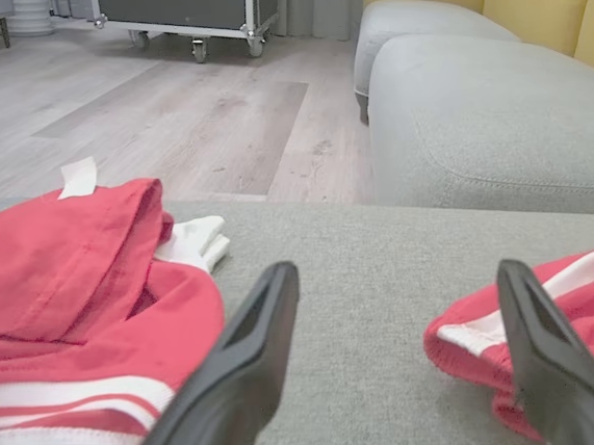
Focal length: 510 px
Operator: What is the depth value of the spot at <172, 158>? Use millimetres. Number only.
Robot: 1493
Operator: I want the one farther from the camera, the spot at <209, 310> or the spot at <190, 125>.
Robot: spot at <190, 125>
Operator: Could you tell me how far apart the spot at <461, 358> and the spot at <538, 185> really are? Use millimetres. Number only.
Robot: 427
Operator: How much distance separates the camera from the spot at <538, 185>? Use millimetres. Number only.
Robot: 555
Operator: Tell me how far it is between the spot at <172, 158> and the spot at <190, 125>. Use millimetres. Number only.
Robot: 289
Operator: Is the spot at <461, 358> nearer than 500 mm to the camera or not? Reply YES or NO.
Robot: YES.
